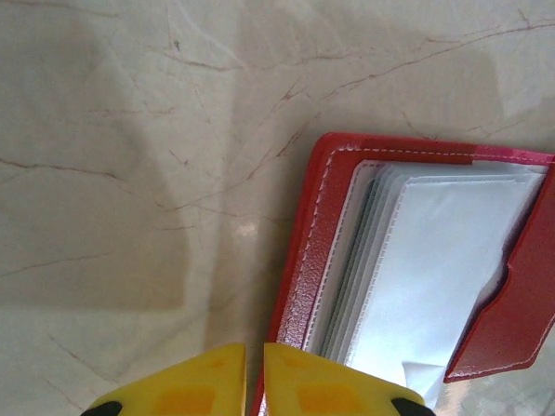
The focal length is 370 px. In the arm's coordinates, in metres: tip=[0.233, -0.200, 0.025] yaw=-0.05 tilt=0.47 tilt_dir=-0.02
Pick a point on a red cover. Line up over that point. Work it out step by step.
Red cover: pixel (506, 334)
Spot straight below the gripper: (238, 337)
Offset right in the picture ~ 0.124 m
Offset up in the picture ~ -0.042 m
Picture right, in the arm's axes = (cos(yaw), sin(yaw)) = (cos(-0.05), sin(-0.05)) = (0.999, -0.050)
Picture up, in the arm's axes = (-sin(yaw), cos(yaw)) = (0.050, 0.999)
Move = offset right * picture right + offset up * picture up = 0.124 * (0.999, -0.050) + (-0.042) * (0.050, 0.999) = (0.122, -0.048) m
New position = tip + move = (0.233, -0.200) + (0.122, -0.048) = (0.355, -0.248) m
Length of the move = sqrt(0.122**2 + (-0.048)**2) = 0.131 m
Already lined up (within 0.02 m)? 0.131 >= 0.02, so no
